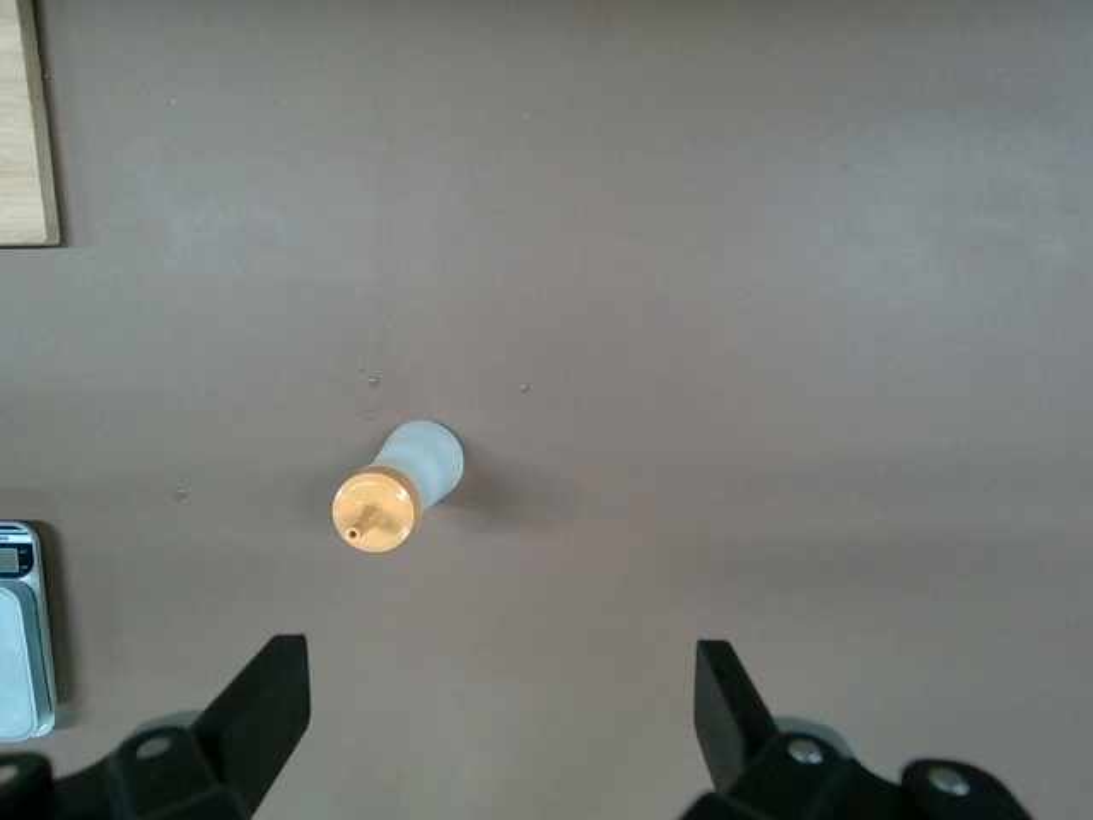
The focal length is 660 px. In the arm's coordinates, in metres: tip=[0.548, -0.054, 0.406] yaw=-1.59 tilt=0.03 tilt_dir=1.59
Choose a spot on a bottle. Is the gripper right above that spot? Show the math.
Bottle: at (415, 470)
Spot straight below the gripper: (550, 425)
Error right in the picture ≈ -0.092 m
Error up in the picture ≈ -0.016 m
Picture right, in the arm's axes = (cos(yaw), sin(yaw)) = (cos(-1.59), sin(-1.59)) = (-0.019, -1.000)
Picture up, in the arm's axes = (-sin(yaw), cos(yaw)) = (1.000, -0.019)
Move = error right * picture right + error up * picture up = -0.092 * (-0.019, -1.000) + (-0.016) * (1.000, -0.019) = (-0.014, 0.092) m
Goal = tip + move = (0.548, -0.054) + (-0.014, 0.092) = (0.534, 0.038) m
Length of the move = sqrt((-0.014)^2 + 0.092^2) = 0.093 m
Lined up (within 0.02 m)? 0.093 >= 0.02, so no
